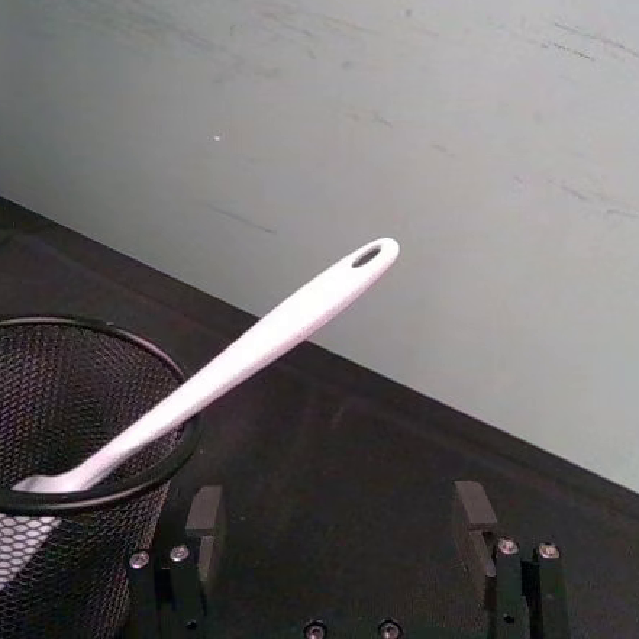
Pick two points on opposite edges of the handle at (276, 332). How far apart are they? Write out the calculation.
True size: about 13.1 cm
Endpoints: (76, 483), (396, 243)
Size in pixels = sqrt((396 - 76)^2 + (483 - 243)^2) = 400 px
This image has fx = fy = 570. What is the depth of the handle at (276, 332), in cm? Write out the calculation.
Distance from the camera = focal length * true size / size in pixels = 570 * 13.1 / 400 = 18.7 cm
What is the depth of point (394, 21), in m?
0.622
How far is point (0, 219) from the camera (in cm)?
45.1
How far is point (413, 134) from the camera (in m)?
0.658
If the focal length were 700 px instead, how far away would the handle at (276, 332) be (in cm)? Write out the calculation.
Distance from the camera = focal length * true size / size in pixels = 700 * 13.1 / 400 = 22.9 cm
